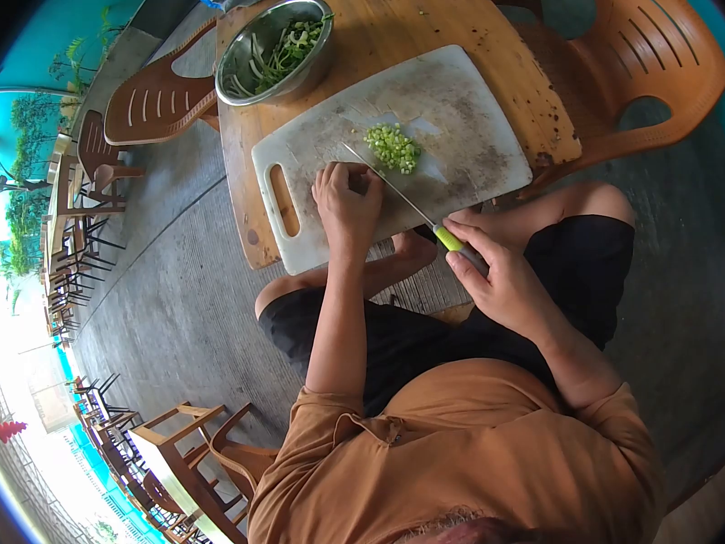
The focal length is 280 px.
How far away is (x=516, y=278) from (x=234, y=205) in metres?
0.486

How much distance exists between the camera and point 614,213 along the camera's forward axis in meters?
0.275

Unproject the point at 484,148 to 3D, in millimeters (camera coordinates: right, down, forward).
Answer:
(161, -165, 321)

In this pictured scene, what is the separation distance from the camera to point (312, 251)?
427 millimetres

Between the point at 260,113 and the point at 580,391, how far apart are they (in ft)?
2.231

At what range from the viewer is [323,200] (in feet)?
1.143

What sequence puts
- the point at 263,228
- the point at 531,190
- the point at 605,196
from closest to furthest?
the point at 605,196, the point at 263,228, the point at 531,190

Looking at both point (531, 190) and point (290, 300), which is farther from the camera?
point (531, 190)

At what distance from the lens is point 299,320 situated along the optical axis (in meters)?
0.508

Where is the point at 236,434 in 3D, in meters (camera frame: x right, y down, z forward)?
(-0.864, 1.081, 1.502)

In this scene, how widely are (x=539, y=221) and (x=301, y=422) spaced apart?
51.1 centimetres

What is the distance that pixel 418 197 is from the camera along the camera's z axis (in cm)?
36.2

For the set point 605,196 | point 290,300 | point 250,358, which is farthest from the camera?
point 250,358

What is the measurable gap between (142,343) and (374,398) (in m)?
2.383

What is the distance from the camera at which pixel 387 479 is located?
207 mm

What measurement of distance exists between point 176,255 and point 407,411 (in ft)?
5.412

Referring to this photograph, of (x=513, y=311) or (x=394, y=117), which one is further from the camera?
(x=394, y=117)

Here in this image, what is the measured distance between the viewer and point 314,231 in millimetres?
423

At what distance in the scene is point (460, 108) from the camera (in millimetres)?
323

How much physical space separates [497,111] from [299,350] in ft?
1.689

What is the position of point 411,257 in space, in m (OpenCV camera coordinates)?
(0.126, -0.037, 0.712)

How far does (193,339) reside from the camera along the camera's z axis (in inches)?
57.37

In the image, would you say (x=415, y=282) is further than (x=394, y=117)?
Yes
